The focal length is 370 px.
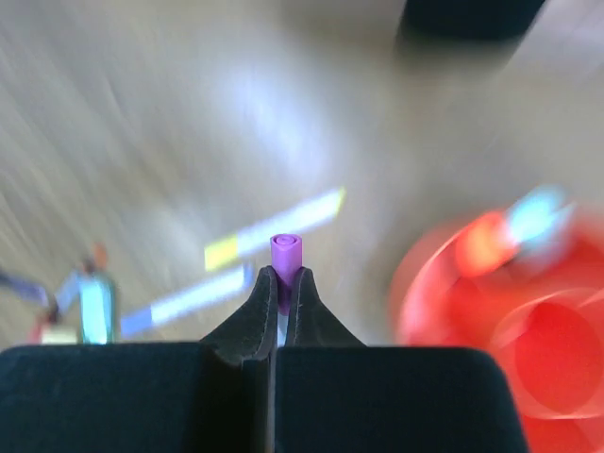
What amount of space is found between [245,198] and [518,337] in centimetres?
22.2

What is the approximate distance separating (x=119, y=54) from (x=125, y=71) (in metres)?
0.016

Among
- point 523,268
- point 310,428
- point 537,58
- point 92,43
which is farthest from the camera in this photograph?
point 92,43

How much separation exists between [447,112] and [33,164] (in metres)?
0.363

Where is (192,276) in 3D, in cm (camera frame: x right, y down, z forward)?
(-9.7, 4.2, 31.8)

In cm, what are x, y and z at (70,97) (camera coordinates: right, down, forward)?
(-20.7, -11.6, 32.4)

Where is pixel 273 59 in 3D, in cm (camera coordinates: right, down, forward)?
(-2.7, -14.2, 31.1)

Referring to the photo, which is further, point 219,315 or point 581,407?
point 219,315

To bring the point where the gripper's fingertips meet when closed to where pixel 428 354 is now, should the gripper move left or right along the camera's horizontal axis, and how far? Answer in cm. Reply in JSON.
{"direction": "right", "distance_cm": 1.7}

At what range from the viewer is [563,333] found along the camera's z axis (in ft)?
0.685

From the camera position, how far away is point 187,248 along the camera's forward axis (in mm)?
318

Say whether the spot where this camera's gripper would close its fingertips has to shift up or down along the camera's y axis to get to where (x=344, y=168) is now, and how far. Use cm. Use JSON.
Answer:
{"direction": "up", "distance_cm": 6.9}

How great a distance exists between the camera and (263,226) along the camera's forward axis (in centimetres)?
31.3

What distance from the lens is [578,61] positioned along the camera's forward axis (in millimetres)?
281

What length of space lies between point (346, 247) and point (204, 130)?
0.157 metres

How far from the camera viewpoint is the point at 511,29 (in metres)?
0.190

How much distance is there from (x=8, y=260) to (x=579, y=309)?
1.442ft

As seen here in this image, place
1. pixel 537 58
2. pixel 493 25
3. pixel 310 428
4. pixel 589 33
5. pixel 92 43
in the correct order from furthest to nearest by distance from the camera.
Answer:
1. pixel 92 43
2. pixel 537 58
3. pixel 589 33
4. pixel 493 25
5. pixel 310 428

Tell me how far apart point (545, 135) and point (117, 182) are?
1.187 feet

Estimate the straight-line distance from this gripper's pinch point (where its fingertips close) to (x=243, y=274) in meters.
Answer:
0.169

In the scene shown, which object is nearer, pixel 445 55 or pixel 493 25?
pixel 493 25

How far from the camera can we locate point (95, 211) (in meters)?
0.324

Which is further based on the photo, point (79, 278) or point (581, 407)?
point (79, 278)

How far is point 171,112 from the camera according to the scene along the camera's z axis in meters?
0.318

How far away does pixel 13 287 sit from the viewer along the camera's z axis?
1.072 feet

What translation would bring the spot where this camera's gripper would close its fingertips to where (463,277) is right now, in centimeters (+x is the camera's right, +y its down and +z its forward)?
(10.8, 1.2, 8.8)

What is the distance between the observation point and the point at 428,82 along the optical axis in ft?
0.993
